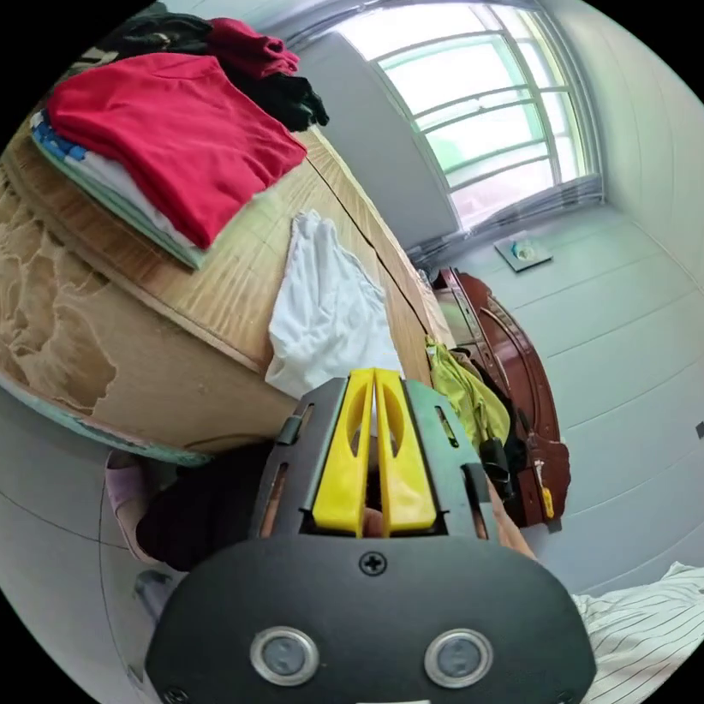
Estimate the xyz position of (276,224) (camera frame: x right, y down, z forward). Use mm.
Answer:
(-153, -254, 438)

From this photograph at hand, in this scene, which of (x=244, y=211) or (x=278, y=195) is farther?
(x=278, y=195)

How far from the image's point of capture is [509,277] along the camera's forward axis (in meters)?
2.580

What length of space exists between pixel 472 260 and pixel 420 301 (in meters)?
1.827

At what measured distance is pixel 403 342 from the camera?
93.1 centimetres

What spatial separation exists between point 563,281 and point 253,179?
318.2 centimetres

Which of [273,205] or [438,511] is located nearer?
[438,511]

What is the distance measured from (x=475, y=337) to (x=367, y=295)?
1.869 meters

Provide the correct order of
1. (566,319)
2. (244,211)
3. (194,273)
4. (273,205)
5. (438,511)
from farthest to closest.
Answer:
(566,319) → (273,205) → (244,211) → (194,273) → (438,511)

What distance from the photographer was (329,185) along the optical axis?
0.921 meters

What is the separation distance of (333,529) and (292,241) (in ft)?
1.615

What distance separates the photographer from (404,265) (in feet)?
6.599

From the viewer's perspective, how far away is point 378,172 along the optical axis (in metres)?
2.355

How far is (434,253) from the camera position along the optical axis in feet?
10.300

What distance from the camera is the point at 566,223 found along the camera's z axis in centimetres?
228.2

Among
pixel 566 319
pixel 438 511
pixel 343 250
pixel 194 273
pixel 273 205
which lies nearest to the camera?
pixel 438 511

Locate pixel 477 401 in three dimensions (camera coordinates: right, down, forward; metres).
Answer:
(0.617, 0.235, 1.071)

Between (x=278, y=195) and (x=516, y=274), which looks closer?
(x=278, y=195)

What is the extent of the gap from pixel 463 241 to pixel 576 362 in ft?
7.308

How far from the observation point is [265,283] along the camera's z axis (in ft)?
1.117

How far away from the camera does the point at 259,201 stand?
0.417 meters

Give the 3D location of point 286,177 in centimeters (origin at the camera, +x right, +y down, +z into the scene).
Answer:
(-19.2, -49.5, 58.0)

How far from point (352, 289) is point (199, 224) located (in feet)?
1.419
